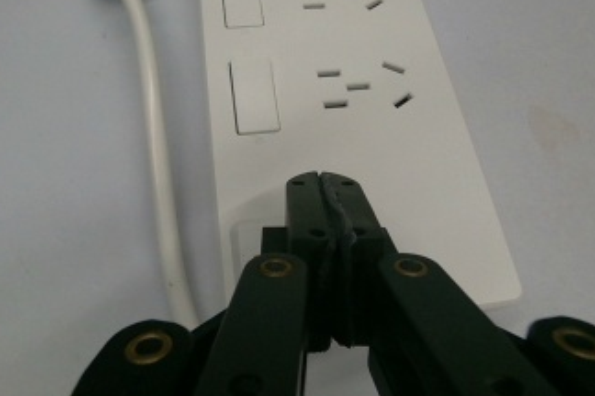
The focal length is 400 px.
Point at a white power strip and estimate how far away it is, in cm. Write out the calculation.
Pixel: (362, 138)
Edge pixels: (214, 156), (468, 135)
Size in the image = √((468 − 214)² + (156 − 135)²) = 255 px
Real size ≈ 8.3 cm
Depth = focal length × real size / size in the image = 400 × 8.3 / 255 = 13.0 cm
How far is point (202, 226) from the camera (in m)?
0.140
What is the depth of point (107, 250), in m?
0.135
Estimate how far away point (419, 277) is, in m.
0.071
